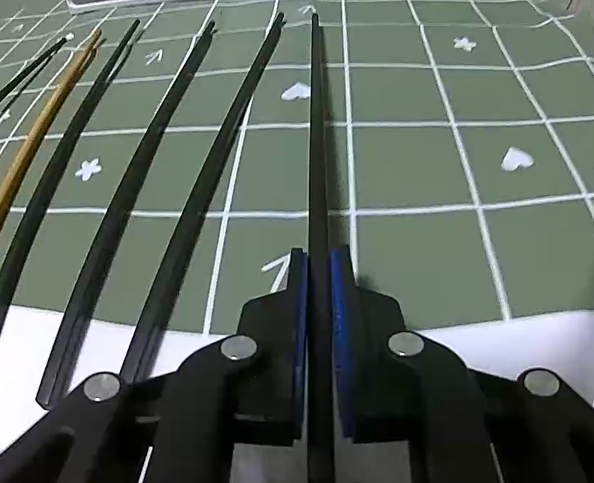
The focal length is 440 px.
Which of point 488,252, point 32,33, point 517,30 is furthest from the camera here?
point 32,33

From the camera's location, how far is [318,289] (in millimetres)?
123

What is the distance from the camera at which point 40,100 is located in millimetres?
233

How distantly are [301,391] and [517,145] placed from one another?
150 mm

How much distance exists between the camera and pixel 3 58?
11.36 inches

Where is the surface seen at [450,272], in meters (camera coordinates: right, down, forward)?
(0.051, 0.012, 0.141)

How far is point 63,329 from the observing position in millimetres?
141

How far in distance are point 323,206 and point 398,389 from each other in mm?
85

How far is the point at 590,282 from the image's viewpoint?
13.1 cm

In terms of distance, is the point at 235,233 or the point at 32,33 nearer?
the point at 235,233

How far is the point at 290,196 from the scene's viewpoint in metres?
0.169

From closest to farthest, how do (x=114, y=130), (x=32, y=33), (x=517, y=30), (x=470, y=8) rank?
(x=114, y=130) → (x=517, y=30) → (x=470, y=8) → (x=32, y=33)

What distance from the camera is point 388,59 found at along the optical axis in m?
0.221

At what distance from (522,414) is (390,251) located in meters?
0.089

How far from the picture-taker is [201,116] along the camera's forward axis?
20.4 cm

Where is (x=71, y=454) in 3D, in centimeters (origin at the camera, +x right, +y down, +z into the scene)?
(-3.6, 3.6, 5.8)

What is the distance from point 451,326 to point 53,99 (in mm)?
236

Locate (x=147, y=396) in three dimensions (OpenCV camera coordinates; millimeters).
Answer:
(-29, 31, 79)

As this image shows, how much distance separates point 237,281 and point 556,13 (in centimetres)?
27.4

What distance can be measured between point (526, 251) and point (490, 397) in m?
0.084

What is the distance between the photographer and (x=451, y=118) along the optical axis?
189 mm

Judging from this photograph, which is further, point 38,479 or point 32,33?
point 32,33
